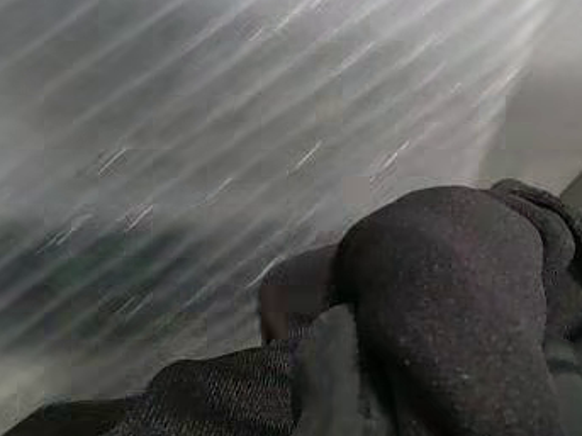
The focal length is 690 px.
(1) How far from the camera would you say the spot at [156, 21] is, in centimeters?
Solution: Around 14.5 cm
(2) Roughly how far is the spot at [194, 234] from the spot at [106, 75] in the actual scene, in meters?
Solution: Around 0.051 m
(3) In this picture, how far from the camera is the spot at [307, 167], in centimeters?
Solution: Around 18.4 cm
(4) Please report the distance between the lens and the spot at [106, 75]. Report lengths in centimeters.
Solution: Around 15.0 cm
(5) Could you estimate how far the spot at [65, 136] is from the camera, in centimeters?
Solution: Around 15.8 cm
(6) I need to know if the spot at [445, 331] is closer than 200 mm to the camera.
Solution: Yep
